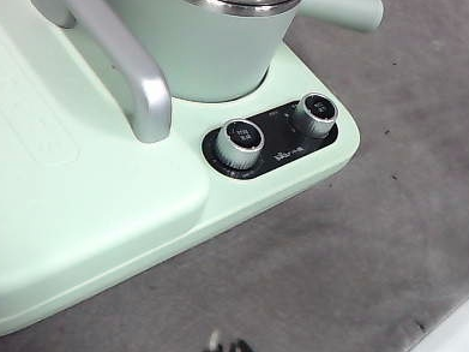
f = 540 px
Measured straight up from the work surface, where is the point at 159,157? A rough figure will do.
0.09 m.
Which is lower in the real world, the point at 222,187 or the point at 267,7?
The point at 222,187.
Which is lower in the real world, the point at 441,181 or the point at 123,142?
The point at 441,181.
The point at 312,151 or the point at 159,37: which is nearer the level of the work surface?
The point at 312,151.
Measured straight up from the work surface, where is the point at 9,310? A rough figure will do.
0.06 m.
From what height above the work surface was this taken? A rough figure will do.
0.34 m.
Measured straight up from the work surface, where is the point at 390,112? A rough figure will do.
0.00 m.
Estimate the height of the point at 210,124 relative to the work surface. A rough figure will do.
0.06 m.
